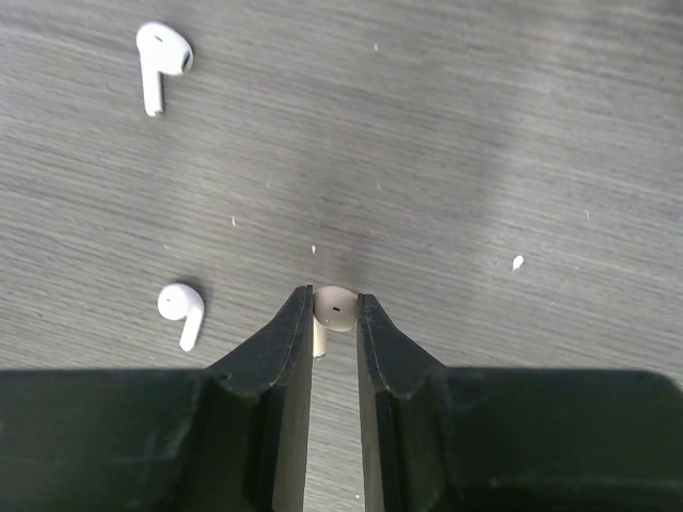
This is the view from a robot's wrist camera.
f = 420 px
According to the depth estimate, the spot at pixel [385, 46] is 6 in from the camera.
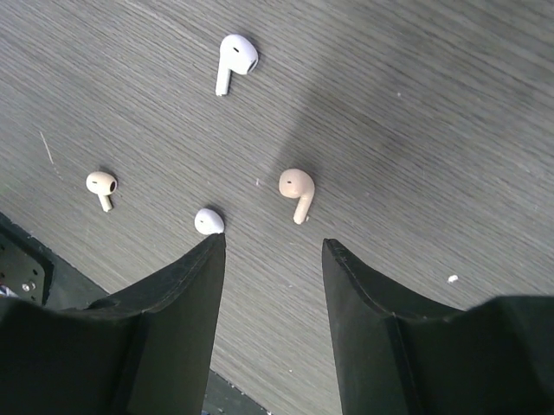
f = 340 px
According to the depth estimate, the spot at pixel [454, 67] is 5 in from the camera.
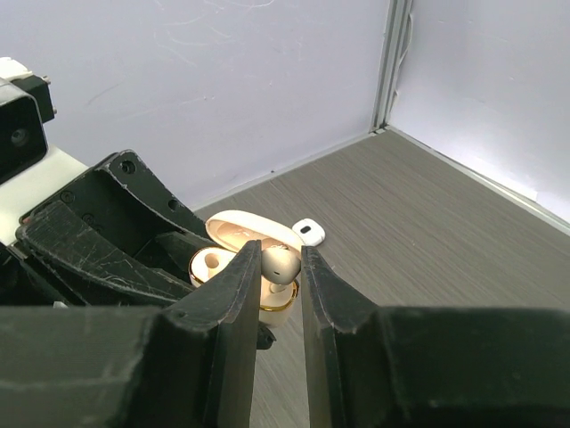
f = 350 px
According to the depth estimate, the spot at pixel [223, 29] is 22 in from the camera.
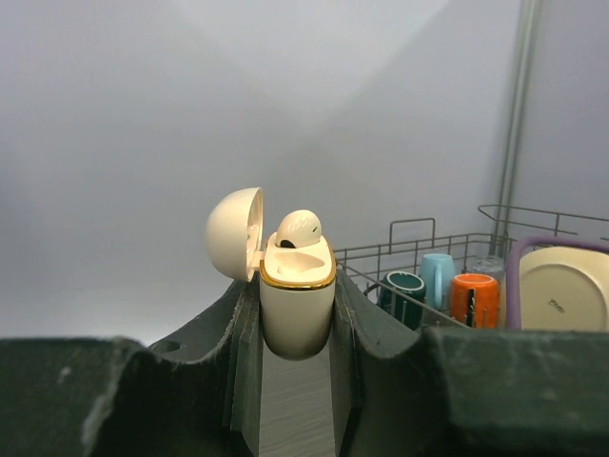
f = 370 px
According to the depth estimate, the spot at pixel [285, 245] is 5 in from the camera.
